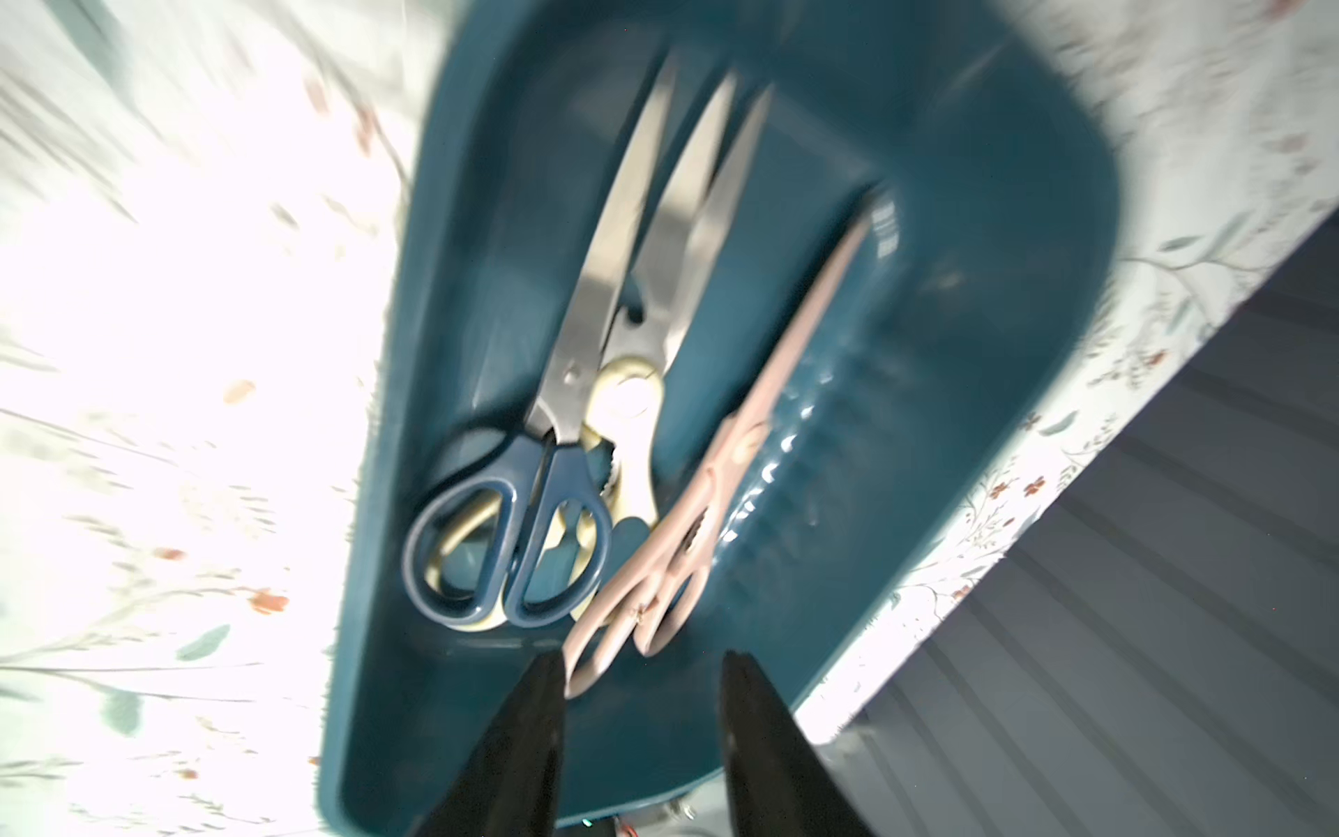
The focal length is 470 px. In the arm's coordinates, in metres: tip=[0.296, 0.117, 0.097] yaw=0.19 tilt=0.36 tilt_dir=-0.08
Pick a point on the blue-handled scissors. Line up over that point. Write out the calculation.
Blue-handled scissors: at (572, 363)
Spot straight below the gripper: (579, 462)
Gap right in the picture: about 0.002 m
Gap up in the picture: about 0.029 m
Picture right, in the arm's axes = (cos(yaw), sin(yaw)) = (cos(0.19), sin(0.19)) = (0.982, 0.189)
Picture up, in the arm's axes = (-sin(yaw), cos(yaw)) = (-0.189, 0.982)
Move = gap right * picture right + gap up * picture up = 0.002 * (0.982, 0.189) + 0.029 * (-0.189, 0.982) = (-0.004, 0.029) m
Goal = tip + move = (0.296, 0.117) + (-0.004, 0.029) = (0.292, 0.146) m
Distance to move = sqrt((-0.004)^2 + 0.029^2) = 0.029 m
Lined up to begin with (within 0.02 m)? 0.029 >= 0.02, so no
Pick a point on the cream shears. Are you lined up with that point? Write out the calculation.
Cream shears: at (630, 395)
Spot straight below the gripper: (579, 462)
Gap right in the picture: about 0.019 m
Gap up in the picture: about 0.016 m
Picture right, in the arm's axes = (cos(yaw), sin(yaw)) = (cos(0.19), sin(0.19)) = (0.982, 0.189)
Picture up, in the arm's axes = (-sin(yaw), cos(yaw)) = (-0.189, 0.982)
Move = gap right * picture right + gap up * picture up = 0.019 * (0.982, 0.189) + 0.016 * (-0.189, 0.982) = (0.016, 0.019) m
Goal = tip + move = (0.296, 0.117) + (0.016, 0.019) = (0.312, 0.136) m
Distance to move = sqrt(0.016^2 + 0.019^2) = 0.025 m
Lined up (within 0.02 m)? 0.025 >= 0.02, so no
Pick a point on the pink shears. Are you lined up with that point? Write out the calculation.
Pink shears: at (731, 441)
Spot straight below the gripper: (579, 462)
Gap right in the picture: about 0.057 m
Gap up in the picture: about -0.008 m, after correcting for the viewing angle (in raw pixels, the point is above the landing spot)
Picture right, in the arm's axes = (cos(yaw), sin(yaw)) = (cos(0.19), sin(0.19)) = (0.982, 0.189)
Picture up, in the arm's axes = (-sin(yaw), cos(yaw)) = (-0.189, 0.982)
Move = gap right * picture right + gap up * picture up = 0.057 * (0.982, 0.189) + (-0.008) * (-0.189, 0.982) = (0.057, 0.003) m
Goal = tip + move = (0.296, 0.117) + (0.057, 0.003) = (0.353, 0.120) m
Distance to move = sqrt(0.057^2 + 0.003^2) = 0.057 m
Lined up (within 0.02 m)? 0.057 >= 0.02, so no
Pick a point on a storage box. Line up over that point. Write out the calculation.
Storage box: at (1015, 217)
Spot straight below the gripper: (579, 462)
Gap right in the picture: about 0.117 m
Gap up in the picture: about 0.069 m
Picture right, in the arm's axes = (cos(yaw), sin(yaw)) = (cos(0.19), sin(0.19)) = (0.982, 0.189)
Picture up, in the arm's axes = (-sin(yaw), cos(yaw)) = (-0.189, 0.982)
Move = gap right * picture right + gap up * picture up = 0.117 * (0.982, 0.189) + 0.069 * (-0.189, 0.982) = (0.102, 0.090) m
Goal = tip + move = (0.296, 0.117) + (0.102, 0.090) = (0.398, 0.207) m
Distance to move = sqrt(0.102^2 + 0.090^2) = 0.136 m
Lined up to begin with (within 0.02 m)? 0.136 >= 0.02, so no
